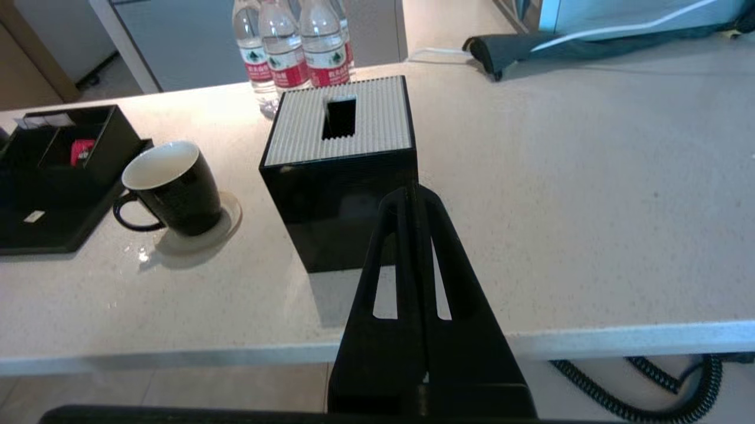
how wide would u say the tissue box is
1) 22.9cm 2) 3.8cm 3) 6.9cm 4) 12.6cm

4)

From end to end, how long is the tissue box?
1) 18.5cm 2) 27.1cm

1)

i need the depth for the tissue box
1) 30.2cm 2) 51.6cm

1)

